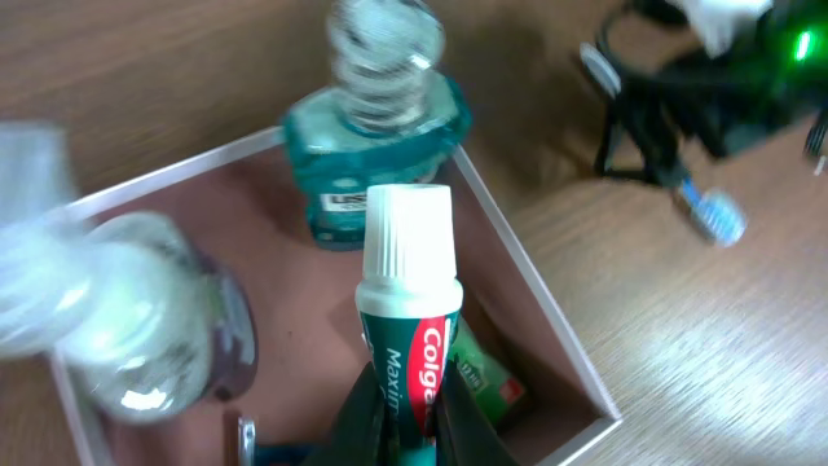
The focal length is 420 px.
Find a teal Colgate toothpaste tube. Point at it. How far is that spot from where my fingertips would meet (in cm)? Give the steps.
Where the fingertips would meet: pixel (410, 382), depth ≈ 9.5 cm
Teal Colgate toothpaste tube: pixel (409, 290), depth ≈ 7.6 cm
Ahead = object depth - fingertip depth = 7.6 - 9.5 = -1.9 cm
Right of the fingertips ≈ 0.0 cm
Down from the fingertips ≈ -2.3 cm
Distance = sqrt(ahead^2 + right^2 + down^2) = sqrt((-1.9)^2 + 0.0^2 + (-2.3)^2) = 3.0 cm
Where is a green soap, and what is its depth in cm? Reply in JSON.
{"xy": [498, 390], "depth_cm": 24.5}
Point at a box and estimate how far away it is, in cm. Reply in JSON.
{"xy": [225, 192], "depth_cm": 23.1}
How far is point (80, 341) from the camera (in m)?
0.125
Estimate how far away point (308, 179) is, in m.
0.170
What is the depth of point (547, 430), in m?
0.212
